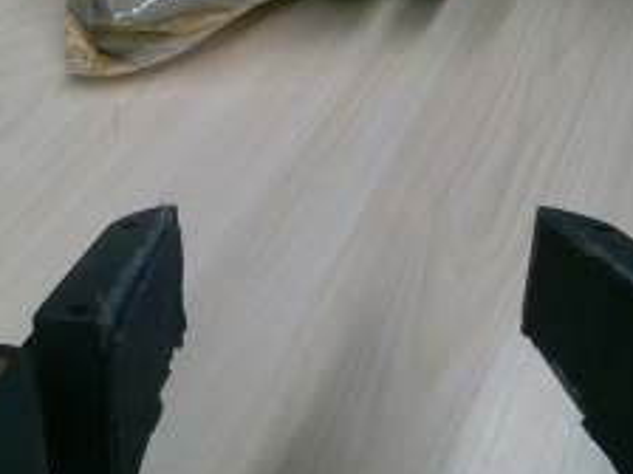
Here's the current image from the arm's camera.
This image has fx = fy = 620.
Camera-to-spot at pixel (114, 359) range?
7.0 centimeters
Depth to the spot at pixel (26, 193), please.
18.7 centimeters
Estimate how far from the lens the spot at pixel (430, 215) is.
19.9 centimeters
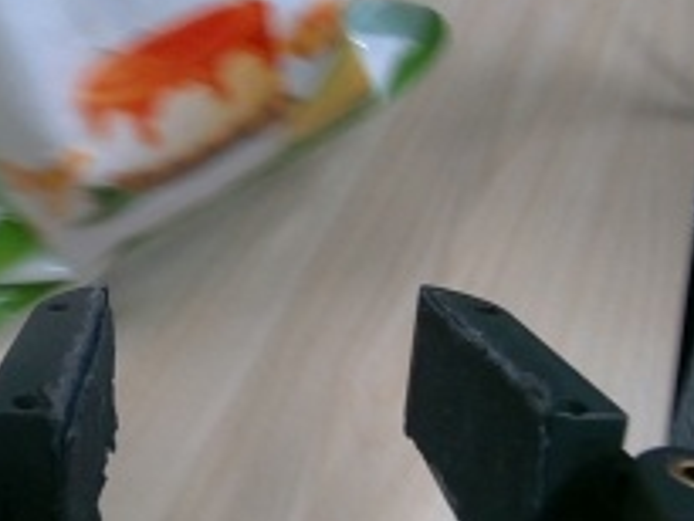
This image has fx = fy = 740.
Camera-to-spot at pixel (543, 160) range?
28.2 centimeters
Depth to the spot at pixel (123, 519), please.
16.3 centimeters
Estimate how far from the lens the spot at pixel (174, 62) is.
15.0 centimeters
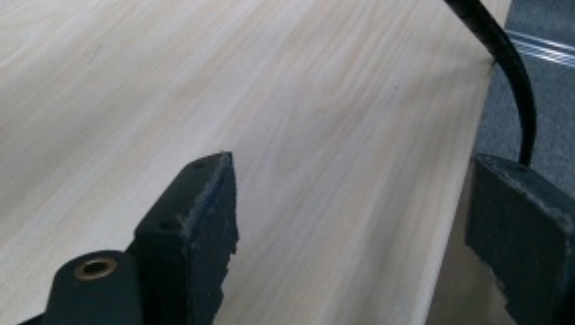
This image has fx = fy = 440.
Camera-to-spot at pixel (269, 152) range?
18.8 centimeters
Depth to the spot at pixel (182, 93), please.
21.1 centimeters
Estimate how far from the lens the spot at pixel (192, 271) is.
7.4 centimeters
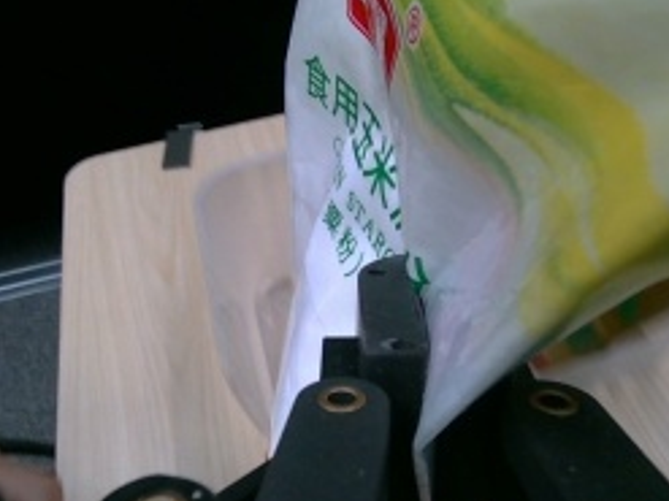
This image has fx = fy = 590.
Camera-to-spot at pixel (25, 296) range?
121.6 centimeters
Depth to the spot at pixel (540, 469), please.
5.9 centimeters
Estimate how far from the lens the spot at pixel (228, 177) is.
42.4 centimeters
